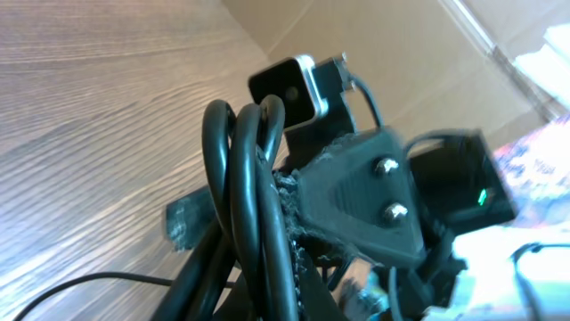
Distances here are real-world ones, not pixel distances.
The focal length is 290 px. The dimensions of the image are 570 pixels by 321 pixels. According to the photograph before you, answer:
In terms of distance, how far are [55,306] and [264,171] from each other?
320 millimetres

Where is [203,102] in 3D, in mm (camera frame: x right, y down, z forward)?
(-162, -115, 567)

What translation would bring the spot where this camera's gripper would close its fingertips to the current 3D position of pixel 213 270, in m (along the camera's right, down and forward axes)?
(-0.016, -0.007, -0.026)

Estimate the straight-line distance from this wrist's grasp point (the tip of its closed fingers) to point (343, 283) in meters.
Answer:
0.52

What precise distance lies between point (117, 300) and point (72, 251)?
7.0 cm

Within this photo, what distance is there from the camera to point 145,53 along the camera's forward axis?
529mm

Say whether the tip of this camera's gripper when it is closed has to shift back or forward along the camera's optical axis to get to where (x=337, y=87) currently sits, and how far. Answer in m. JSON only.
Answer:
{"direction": "forward", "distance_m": 0.090}

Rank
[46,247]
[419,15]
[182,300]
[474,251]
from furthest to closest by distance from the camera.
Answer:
[419,15], [46,247], [474,251], [182,300]

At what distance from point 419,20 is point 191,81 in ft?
1.82

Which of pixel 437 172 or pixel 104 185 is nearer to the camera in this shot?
pixel 437 172

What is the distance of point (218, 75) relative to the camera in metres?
0.65

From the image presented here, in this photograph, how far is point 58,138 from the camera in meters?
0.35

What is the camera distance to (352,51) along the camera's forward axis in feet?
2.55

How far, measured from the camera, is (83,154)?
0.36 meters

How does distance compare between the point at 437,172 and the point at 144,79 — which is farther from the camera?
the point at 144,79

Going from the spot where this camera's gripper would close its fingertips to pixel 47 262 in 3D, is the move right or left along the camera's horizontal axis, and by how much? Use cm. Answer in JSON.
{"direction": "left", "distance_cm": 23.5}

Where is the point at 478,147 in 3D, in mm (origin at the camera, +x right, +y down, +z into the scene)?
(131, -9, 195)

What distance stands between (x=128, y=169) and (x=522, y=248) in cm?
44.2

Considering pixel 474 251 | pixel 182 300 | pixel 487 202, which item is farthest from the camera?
pixel 474 251

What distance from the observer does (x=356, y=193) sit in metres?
0.12

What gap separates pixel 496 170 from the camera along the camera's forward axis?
0.640 feet

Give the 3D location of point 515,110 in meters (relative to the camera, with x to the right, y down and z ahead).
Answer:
(0.557, -0.123, 0.696)

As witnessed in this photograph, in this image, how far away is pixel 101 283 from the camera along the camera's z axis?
30.5 cm

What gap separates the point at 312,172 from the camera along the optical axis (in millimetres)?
104

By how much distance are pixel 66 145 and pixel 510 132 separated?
91.3 cm

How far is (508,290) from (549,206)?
74.1cm

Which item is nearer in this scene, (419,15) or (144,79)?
(144,79)
